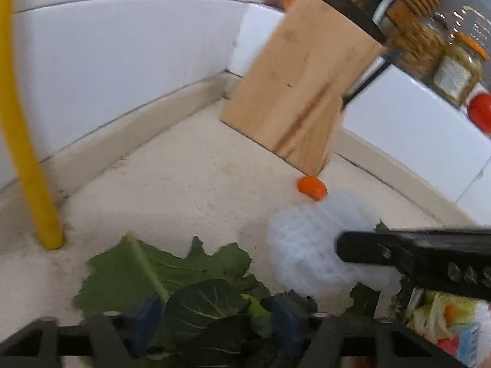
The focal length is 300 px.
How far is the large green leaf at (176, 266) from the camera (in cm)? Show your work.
Actual size ≈ 13.1 cm
Edges: (85, 278), (249, 258)
Apparent size = sqrt((249 - 85)^2 + (278 - 258)^2) = 165 px
Distance from the camera = focal length * actual size / apparent size = 300 * 13.1 / 165 = 23.8 cm
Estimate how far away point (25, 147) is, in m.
0.164
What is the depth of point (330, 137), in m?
0.338
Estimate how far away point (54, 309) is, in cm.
18.7
